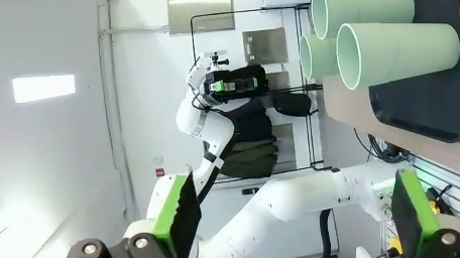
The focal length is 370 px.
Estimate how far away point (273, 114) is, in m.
4.333
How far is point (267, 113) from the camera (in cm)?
431.6
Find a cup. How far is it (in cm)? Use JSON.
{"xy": [378, 53], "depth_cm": 43.4}
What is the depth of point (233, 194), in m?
4.205
